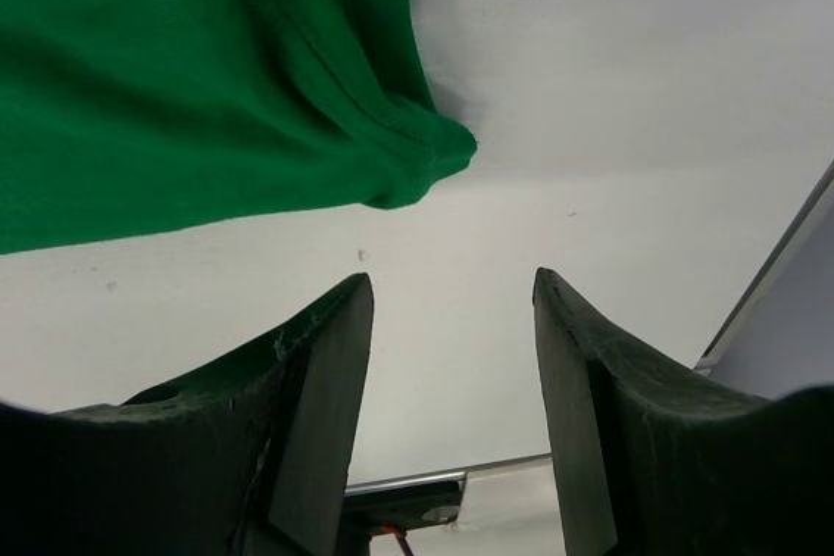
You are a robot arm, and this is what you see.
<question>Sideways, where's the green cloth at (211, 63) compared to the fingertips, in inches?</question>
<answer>2.1 left</answer>
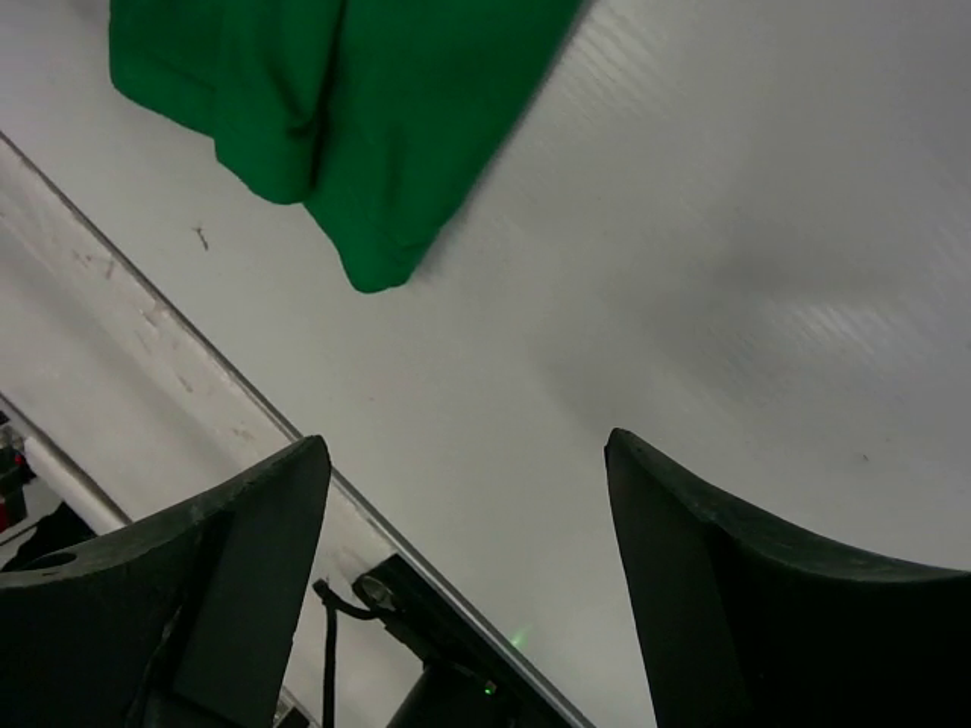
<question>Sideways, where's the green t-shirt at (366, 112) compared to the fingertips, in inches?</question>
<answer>1.3 left</answer>
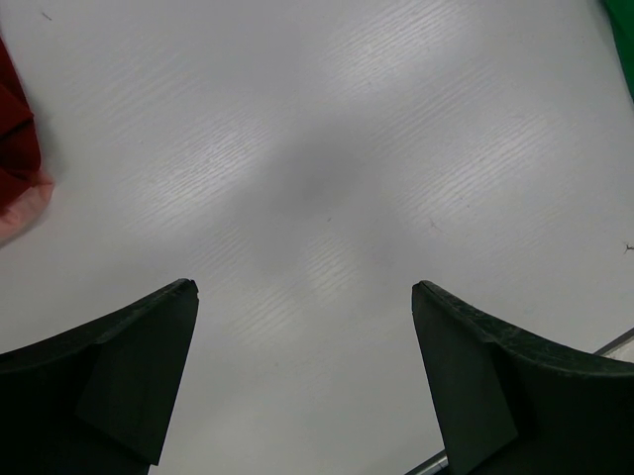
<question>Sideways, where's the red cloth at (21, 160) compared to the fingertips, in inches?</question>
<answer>7.1 left</answer>
